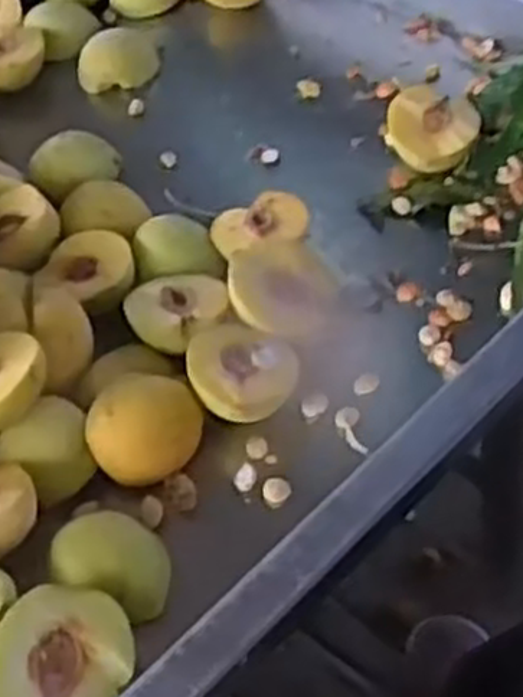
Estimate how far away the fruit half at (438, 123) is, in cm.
71.4
